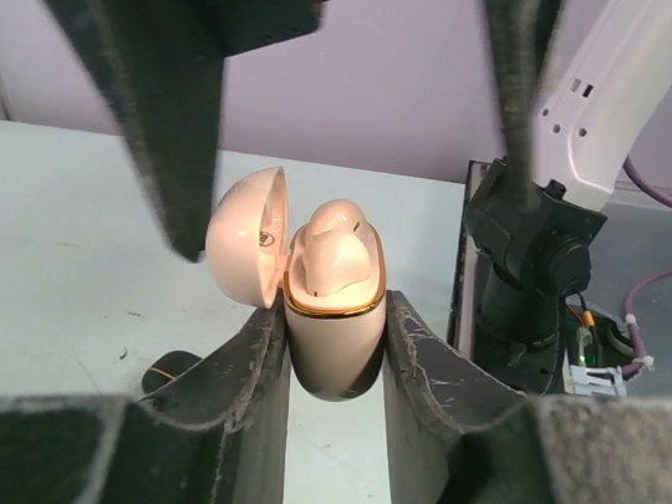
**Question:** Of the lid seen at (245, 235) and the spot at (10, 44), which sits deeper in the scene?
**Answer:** The spot at (10, 44).

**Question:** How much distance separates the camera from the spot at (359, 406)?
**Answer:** About 402 mm.

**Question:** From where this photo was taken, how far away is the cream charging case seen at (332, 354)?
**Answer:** About 114 mm.

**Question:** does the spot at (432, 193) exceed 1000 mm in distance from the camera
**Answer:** Nope.

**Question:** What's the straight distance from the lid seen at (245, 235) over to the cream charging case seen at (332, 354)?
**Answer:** About 31 mm.

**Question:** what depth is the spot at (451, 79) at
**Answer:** About 662 mm.

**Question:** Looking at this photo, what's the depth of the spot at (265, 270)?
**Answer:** About 112 mm.

